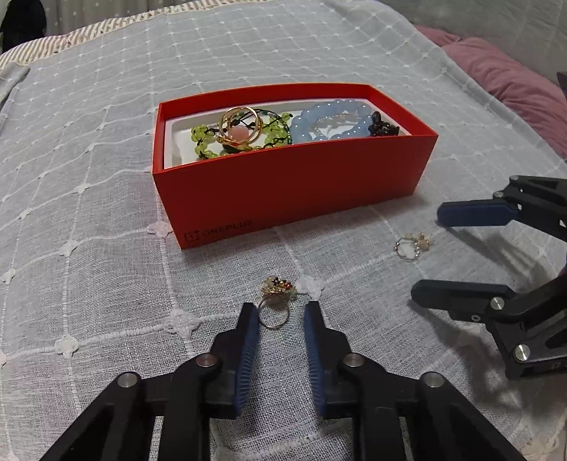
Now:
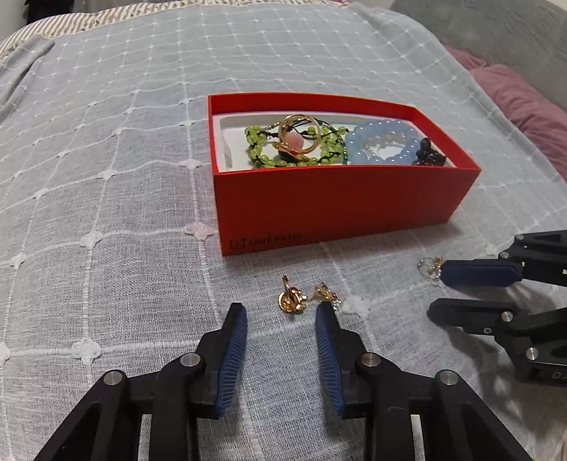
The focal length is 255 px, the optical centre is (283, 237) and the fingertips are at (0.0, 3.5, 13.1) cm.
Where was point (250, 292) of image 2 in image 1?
[206, 280]
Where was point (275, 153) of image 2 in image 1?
[221, 148]
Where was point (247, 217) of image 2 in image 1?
[194, 210]
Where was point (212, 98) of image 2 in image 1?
[163, 105]
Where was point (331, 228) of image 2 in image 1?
[283, 212]
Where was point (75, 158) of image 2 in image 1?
[54, 177]
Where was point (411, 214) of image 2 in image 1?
[368, 188]
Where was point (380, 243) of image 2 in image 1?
[336, 222]
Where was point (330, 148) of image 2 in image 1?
[277, 135]
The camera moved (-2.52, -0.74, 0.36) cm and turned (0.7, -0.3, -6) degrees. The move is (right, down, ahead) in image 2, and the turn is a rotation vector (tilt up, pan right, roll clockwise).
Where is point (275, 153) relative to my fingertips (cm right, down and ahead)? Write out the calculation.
Same point in image 1: (221, 148)
Lens distortion: small
Without the rotation = (221, 148) rotated by (-0.7, 0.3, 6) degrees = (232, 146)
Disparity in x = 232 - 275 = -43 px
Pixels from centre = 232 - 283 = -51 px
Depth = (focal length * move right - pixels from centre * move ahead) / disparity = (255 * (-2.52) - (-51) * 0.36) / (-43) = (-642.6 - (-18.36)) / (-43) = -624.24 / (-43) = 14.5 cm
Right of the camera = (x - centre x) * depth / focal length = (275 - 283) * 14.5 / 255 = -0.5 cm
Down from the camera = (y - centre y) * depth / focal length = (153 - 237) * 14.5 / 255 = -4.8 cm
Offset = (right, down, depth) - fingertips = (-0.5, -4.8, 14.5) - (0.0, 3.5, 13.1) = (-0.5, -8.3, 1.4) cm
Between the fingers? no
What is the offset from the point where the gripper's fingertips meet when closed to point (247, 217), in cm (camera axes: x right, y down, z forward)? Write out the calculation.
Same point in image 1: (194, 210)
Lens distortion: too large to triangulate
Depth: about 11.4 cm
Right of the camera = (x - centre x) * depth / focal length = (247 - 283) * 11.4 / 255 = -1.6 cm
Down from the camera = (y - centre y) * depth / focal length = (217 - 237) * 11.4 / 255 = -0.9 cm
Offset = (right, down, depth) - fingertips = (-1.6, -0.9, 11.4) - (0.0, 3.5, 13.1) = (-1.6, -4.4, -1.7) cm
Between the fingers? no
